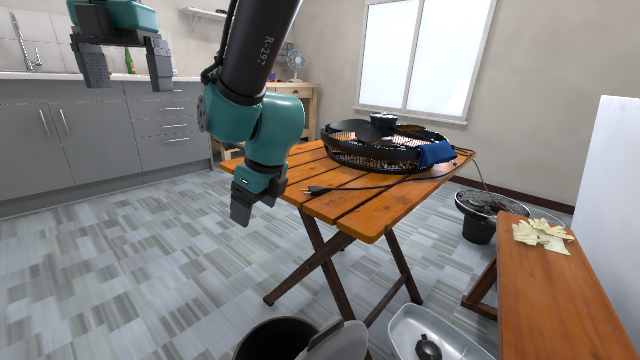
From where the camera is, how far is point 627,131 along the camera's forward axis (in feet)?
2.899

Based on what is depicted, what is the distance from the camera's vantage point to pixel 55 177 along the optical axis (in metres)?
1.780

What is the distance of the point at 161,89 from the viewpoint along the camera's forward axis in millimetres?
387

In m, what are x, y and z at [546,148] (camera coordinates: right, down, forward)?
(1.919, -0.267, 2.163)

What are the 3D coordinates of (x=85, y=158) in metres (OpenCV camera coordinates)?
(-1.718, -0.157, 1.871)

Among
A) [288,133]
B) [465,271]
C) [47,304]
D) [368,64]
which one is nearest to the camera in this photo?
[288,133]

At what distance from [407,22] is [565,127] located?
1701 mm

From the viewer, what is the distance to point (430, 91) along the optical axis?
103.93 inches

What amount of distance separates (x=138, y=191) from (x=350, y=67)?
264.0 centimetres

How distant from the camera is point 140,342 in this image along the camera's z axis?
99.2cm

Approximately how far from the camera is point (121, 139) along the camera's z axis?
1.999 meters

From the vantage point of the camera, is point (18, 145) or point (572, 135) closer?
point (18, 145)

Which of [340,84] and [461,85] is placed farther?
[340,84]

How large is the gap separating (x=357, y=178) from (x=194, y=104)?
2.128 metres

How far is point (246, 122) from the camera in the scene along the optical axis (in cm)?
33.8

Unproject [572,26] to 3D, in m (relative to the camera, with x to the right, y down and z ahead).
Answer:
(1.870, -1.137, 1.891)

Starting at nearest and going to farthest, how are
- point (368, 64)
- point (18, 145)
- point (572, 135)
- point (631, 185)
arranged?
point (631, 185) < point (18, 145) < point (572, 135) < point (368, 64)

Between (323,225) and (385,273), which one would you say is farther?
(323,225)

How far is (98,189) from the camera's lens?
203.4cm

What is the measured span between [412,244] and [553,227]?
2.443 ft

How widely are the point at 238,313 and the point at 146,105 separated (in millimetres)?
1832

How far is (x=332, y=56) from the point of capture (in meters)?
3.314

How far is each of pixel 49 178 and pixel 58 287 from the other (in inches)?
38.51
